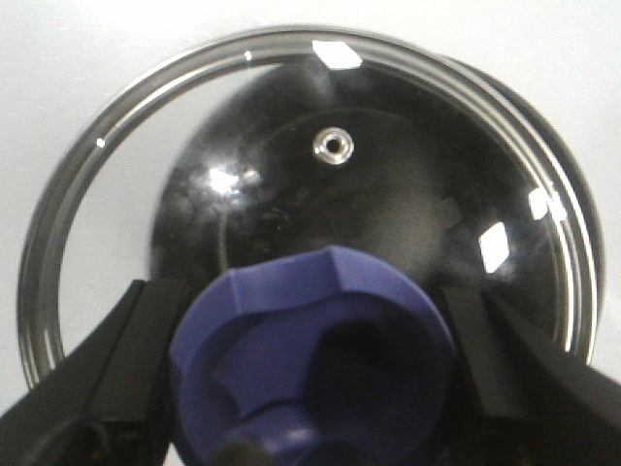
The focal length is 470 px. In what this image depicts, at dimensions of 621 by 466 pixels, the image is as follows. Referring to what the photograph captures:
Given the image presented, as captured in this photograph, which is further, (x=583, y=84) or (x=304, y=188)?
(x=583, y=84)

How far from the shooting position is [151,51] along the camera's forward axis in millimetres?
256

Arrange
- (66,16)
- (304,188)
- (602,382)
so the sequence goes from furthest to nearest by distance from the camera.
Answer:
1. (66,16)
2. (304,188)
3. (602,382)

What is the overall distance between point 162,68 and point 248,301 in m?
0.111

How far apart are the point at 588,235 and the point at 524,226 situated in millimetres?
21

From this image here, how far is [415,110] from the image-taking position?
0.590ft

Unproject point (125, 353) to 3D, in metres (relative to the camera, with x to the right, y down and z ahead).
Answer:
(-0.033, 0.025, 0.084)

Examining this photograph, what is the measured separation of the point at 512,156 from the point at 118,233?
0.206 m

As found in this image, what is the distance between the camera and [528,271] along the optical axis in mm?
178

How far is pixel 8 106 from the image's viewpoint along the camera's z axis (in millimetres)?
258

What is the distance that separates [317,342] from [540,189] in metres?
0.119

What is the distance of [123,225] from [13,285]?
72 millimetres

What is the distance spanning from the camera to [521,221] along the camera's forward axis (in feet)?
0.581

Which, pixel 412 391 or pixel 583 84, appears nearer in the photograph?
pixel 412 391

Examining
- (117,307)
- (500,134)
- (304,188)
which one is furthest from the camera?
(304,188)

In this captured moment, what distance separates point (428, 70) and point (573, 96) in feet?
0.451

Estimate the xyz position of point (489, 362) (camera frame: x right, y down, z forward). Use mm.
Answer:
(32, 27, 86)

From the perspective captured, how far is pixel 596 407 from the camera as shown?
2.66 inches

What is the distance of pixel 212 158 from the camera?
0.197 metres

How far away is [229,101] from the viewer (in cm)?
19.8

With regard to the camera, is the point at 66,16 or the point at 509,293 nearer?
the point at 509,293

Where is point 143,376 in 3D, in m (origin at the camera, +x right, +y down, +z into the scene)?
(-0.028, 0.027, 0.080)

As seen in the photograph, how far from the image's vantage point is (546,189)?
169mm
